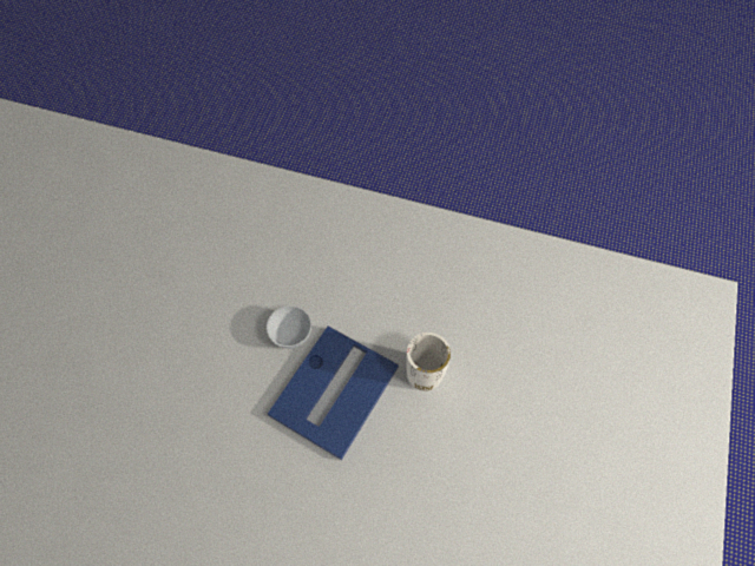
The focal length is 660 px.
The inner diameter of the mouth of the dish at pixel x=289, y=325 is 2.3 inches.
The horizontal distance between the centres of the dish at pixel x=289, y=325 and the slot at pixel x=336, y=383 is 3.9 inches.
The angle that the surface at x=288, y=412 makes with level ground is 0 degrees.
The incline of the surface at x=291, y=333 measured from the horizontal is 0 degrees.
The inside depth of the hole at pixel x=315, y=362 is 0.3 inches.
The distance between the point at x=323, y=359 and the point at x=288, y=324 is 3.0 inches.
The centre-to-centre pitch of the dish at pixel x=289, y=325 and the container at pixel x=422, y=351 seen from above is 7.5 inches.
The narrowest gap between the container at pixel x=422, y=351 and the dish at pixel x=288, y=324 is 5.3 inches.
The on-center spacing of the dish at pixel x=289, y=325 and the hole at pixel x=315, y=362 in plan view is 2.3 inches.
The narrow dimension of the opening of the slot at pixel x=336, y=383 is 0.9 inches.
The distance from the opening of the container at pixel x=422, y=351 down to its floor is 2.9 inches.
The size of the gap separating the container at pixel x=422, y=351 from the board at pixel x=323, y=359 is 0.5 inches.
